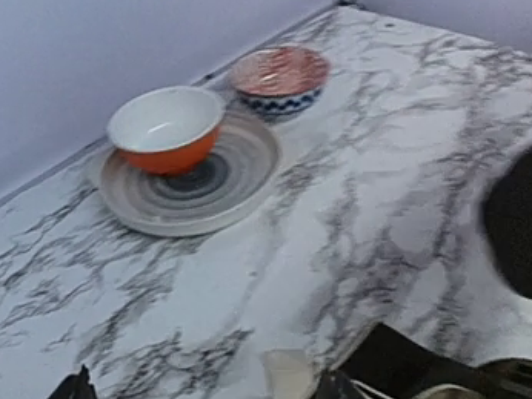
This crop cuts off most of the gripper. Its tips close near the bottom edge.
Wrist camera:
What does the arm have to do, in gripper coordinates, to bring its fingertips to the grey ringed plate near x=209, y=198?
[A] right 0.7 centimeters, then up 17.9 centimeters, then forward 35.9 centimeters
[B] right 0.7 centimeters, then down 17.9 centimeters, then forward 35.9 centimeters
B
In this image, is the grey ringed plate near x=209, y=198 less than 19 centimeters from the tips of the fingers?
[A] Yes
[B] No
B
